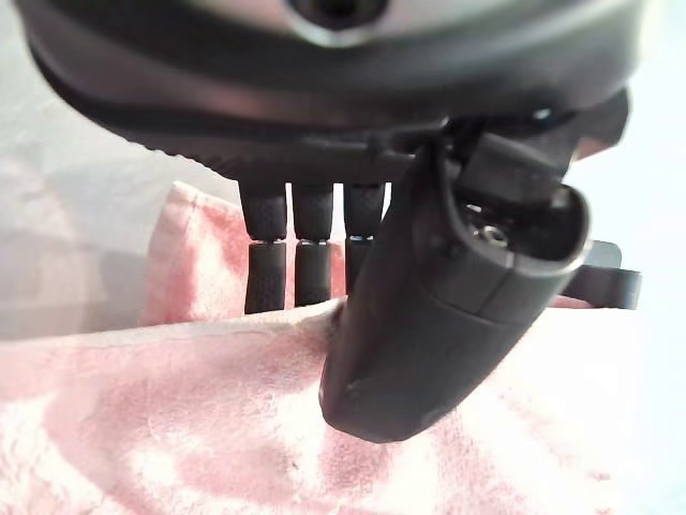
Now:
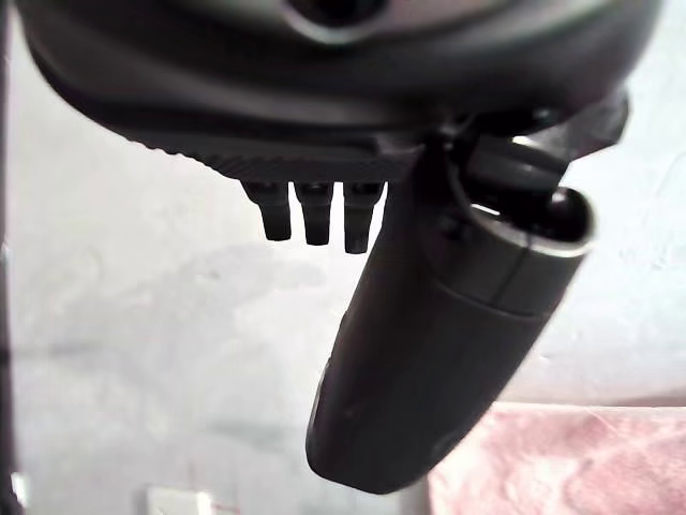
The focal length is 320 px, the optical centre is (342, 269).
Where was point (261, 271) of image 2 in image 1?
moved
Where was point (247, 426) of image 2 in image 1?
moved
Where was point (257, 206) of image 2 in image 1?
moved
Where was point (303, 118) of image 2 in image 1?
on the gripper
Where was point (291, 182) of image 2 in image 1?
on the gripper
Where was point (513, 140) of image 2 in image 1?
on the gripper
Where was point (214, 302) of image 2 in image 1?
moved
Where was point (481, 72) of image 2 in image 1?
on the gripper
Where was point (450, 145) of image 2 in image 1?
on the gripper
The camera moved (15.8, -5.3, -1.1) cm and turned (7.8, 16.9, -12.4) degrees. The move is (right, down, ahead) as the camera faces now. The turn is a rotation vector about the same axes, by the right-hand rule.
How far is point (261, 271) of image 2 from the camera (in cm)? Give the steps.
Same point in image 1: it moved, so can't triangulate
Depth: about 5.7 cm
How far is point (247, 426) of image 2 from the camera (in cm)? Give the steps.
Same point in image 1: it moved, so can't triangulate
Depth: about 7.4 cm
